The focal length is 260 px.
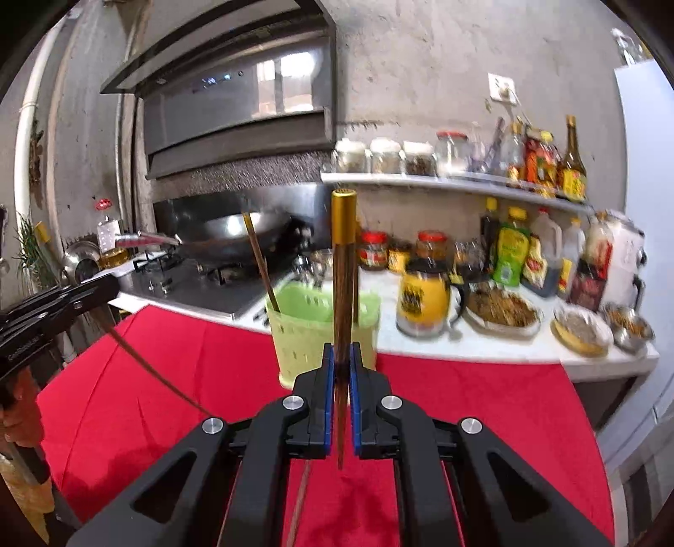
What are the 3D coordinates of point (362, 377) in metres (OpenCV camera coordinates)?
(0.008, 0.034, 0.093)

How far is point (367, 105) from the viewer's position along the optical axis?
633 mm

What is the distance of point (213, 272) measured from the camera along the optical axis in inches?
29.26

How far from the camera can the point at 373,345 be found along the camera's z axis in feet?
1.054

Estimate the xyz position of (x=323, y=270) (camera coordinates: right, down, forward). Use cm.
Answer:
(-4.7, -4.7, 72.0)

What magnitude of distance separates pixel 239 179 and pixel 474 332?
88.2 cm

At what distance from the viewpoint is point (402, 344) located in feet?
1.513

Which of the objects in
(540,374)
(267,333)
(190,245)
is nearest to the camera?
(540,374)

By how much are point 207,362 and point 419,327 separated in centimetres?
38.8

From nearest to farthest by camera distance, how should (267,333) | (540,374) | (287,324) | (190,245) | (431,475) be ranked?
(431,475)
(287,324)
(540,374)
(267,333)
(190,245)

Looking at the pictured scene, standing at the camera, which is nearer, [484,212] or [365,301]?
[365,301]

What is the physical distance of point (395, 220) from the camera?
76.9cm

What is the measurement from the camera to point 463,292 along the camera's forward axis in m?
0.400

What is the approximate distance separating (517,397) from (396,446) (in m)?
0.377

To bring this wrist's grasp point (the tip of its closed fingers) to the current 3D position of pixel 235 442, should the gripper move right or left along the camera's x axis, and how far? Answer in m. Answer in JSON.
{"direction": "left", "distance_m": 0.032}

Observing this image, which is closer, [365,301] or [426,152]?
[365,301]

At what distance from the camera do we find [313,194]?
0.796 metres

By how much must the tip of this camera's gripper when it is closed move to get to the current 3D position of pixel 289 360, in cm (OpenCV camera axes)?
(-7.1, 6.3, 21.4)

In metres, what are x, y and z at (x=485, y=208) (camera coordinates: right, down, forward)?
(0.435, -0.237, 0.667)

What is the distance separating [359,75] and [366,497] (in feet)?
3.115

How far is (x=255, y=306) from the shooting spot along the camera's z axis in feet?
1.934

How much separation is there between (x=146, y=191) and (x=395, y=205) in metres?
1.186

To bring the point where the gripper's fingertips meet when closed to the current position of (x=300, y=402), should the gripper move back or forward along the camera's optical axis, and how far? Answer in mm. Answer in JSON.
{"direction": "back", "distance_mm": 53}

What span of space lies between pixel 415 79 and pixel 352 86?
0.626 feet

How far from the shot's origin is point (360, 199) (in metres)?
0.770

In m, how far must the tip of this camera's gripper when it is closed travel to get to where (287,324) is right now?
0.194

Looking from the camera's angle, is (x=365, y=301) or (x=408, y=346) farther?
(x=408, y=346)
